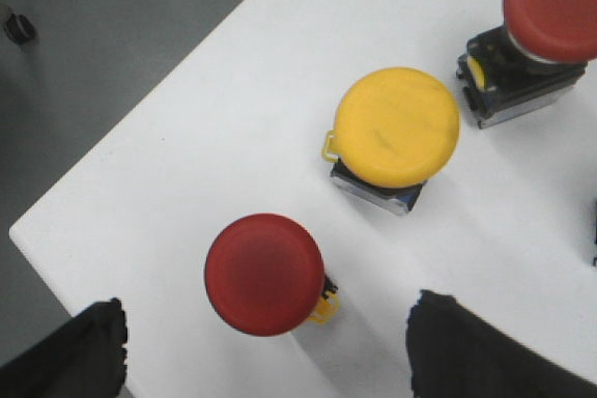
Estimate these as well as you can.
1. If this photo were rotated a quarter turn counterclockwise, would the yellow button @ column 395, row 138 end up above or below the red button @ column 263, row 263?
above
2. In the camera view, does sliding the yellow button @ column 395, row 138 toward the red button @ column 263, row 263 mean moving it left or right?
left
